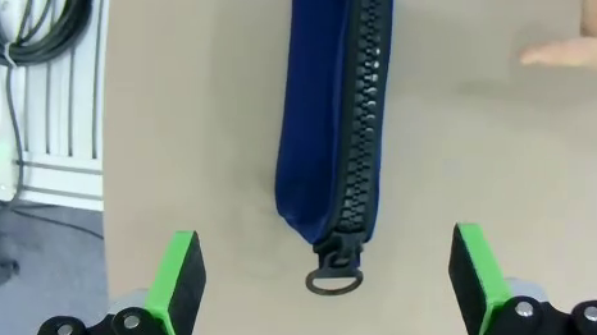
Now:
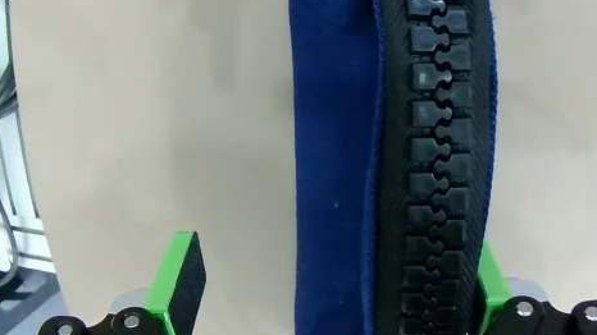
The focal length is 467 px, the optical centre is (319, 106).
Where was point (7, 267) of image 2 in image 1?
[9, 198]
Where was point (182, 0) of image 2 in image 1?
out of view
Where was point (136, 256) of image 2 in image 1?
[173, 132]
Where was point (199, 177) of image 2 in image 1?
[227, 76]
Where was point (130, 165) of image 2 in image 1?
[183, 67]
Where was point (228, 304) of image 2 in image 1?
[231, 169]
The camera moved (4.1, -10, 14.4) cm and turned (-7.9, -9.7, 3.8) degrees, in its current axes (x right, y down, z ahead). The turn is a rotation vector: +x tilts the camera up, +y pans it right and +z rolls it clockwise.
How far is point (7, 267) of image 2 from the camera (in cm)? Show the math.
In image 1: (9, 198)
Lens distortion: too large to triangulate
Estimated depth ~ 37.3 cm
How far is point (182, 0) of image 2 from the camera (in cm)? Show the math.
In image 1: out of view, so can't triangulate
Estimated depth ~ 18.7 cm
